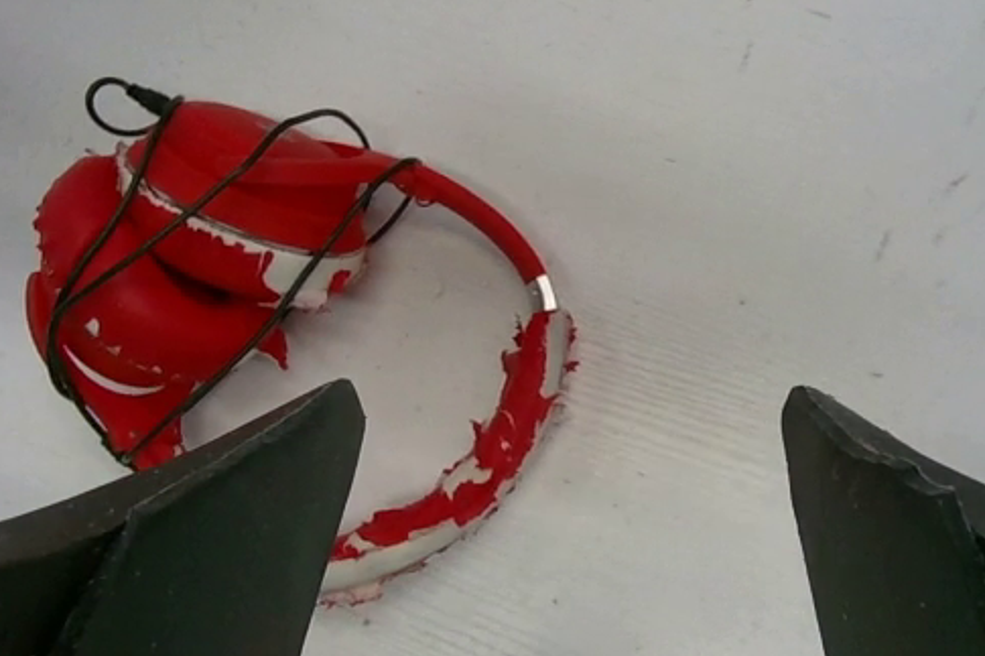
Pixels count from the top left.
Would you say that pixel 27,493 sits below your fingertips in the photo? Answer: Yes
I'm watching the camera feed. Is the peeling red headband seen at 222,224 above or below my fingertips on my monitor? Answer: Above
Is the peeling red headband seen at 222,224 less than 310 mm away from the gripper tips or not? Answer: Yes
